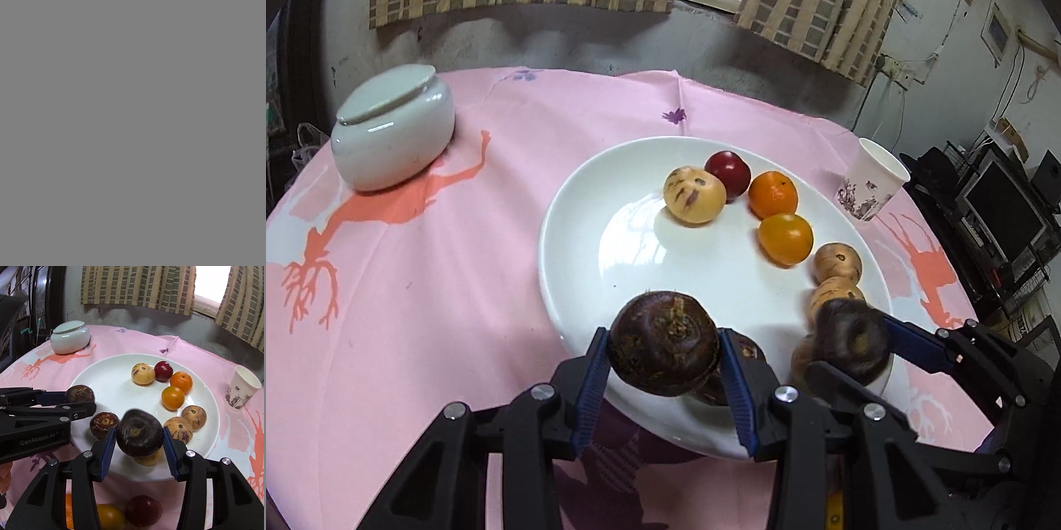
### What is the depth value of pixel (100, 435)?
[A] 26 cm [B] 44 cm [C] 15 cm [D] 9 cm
[C] 15 cm

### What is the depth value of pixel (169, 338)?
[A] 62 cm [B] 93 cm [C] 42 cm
[C] 42 cm

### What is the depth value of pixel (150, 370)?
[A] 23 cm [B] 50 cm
[A] 23 cm

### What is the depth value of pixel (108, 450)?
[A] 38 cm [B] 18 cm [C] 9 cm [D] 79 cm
[C] 9 cm

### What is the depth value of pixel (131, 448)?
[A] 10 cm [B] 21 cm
[A] 10 cm

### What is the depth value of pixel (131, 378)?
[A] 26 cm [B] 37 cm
[A] 26 cm

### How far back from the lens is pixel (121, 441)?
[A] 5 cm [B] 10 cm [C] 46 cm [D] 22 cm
[B] 10 cm

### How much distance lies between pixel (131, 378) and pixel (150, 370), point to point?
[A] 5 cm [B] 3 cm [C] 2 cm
[A] 5 cm

